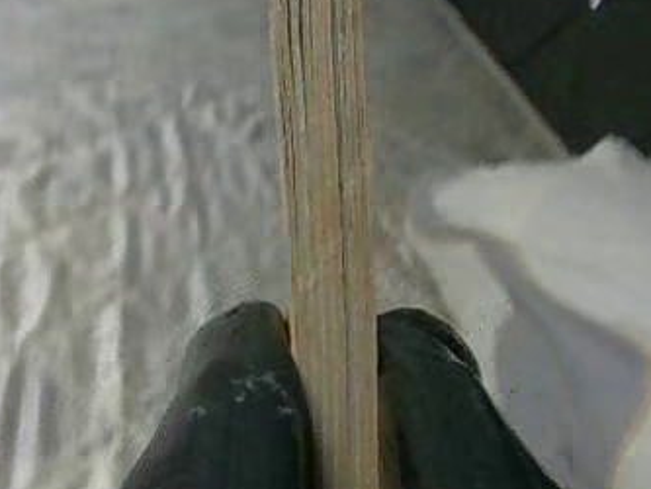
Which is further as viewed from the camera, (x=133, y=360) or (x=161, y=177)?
(x=161, y=177)

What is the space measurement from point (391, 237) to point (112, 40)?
42.6 centimetres

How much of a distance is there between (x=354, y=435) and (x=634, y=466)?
0.441 meters

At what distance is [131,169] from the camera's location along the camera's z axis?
742mm

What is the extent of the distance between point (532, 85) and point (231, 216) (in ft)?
1.837

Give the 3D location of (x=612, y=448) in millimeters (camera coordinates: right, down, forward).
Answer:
(170, 122, 478)

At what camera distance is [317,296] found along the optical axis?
0.077m

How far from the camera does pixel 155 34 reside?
0.978m

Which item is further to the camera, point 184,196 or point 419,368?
point 184,196

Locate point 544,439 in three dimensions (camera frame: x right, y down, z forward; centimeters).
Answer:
(14.4, 12.9, 53.0)

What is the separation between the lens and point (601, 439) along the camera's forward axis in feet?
1.600

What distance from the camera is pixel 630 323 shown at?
52.5 cm

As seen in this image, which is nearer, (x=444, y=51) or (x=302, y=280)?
(x=302, y=280)

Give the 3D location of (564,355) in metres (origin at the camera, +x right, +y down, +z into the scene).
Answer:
(0.158, 0.074, 0.537)

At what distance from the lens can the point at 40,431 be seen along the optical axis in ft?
1.583

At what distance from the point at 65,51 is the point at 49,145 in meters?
0.198

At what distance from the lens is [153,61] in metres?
0.921

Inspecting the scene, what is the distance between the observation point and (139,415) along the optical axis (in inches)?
20.28

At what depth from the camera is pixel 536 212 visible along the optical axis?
63.4 centimetres

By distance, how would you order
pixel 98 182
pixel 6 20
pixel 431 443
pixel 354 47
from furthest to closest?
pixel 6 20, pixel 98 182, pixel 354 47, pixel 431 443

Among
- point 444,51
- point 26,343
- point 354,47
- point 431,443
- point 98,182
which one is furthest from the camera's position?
point 444,51

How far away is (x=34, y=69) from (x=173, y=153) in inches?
7.60

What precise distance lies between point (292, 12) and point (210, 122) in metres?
0.773
